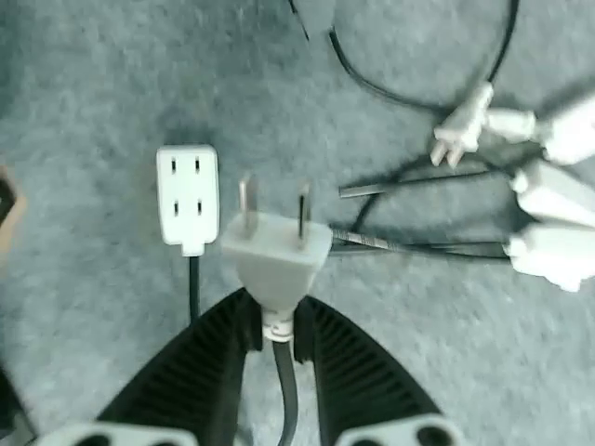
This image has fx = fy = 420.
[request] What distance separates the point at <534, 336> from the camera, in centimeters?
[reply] 27.8 cm
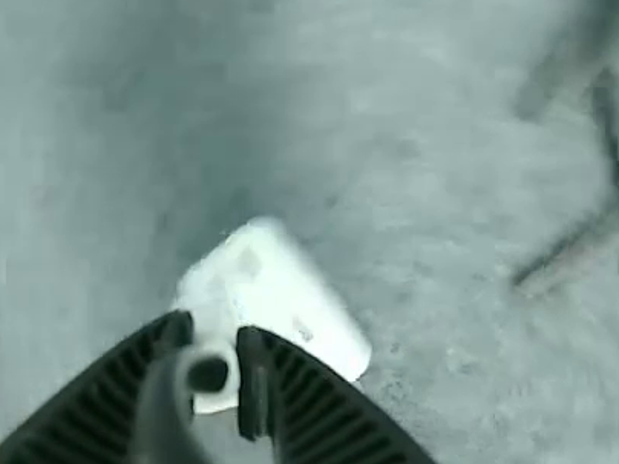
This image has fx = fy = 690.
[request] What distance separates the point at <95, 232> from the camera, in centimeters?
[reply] 20.7 cm
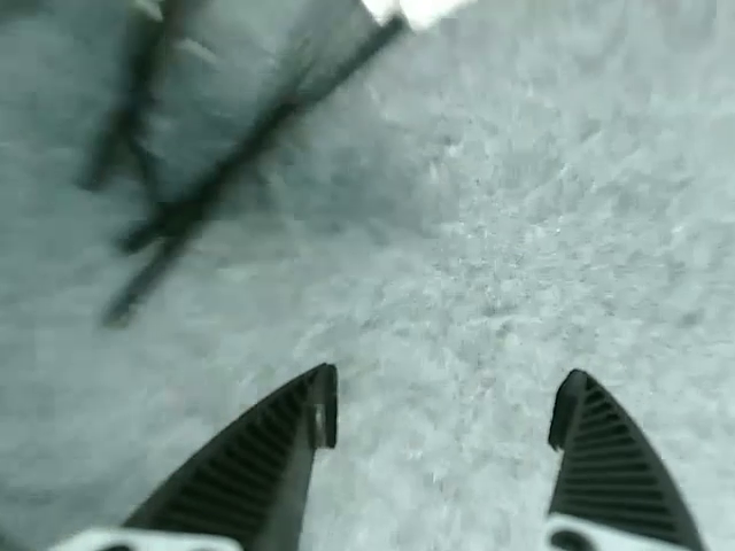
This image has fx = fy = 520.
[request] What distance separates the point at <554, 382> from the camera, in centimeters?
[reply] 18.3 cm
